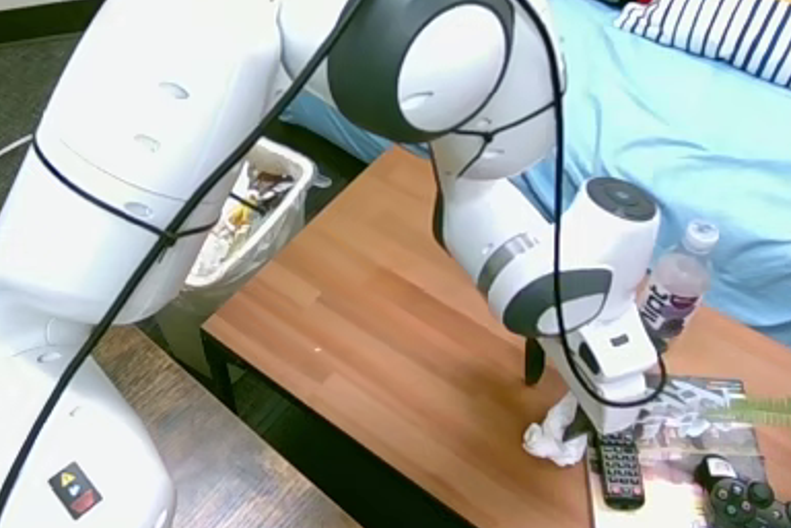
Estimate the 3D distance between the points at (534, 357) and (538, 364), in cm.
0.9
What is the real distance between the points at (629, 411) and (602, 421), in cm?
2.8
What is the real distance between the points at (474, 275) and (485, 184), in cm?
8.7
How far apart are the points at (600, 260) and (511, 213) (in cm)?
9.1
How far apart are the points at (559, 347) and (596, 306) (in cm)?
16.5
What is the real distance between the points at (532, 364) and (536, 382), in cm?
3.1
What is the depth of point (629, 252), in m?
0.736
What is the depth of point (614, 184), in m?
0.748
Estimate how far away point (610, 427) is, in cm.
81.4
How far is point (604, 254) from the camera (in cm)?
72.7
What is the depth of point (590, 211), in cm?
72.8
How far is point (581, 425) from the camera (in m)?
0.884
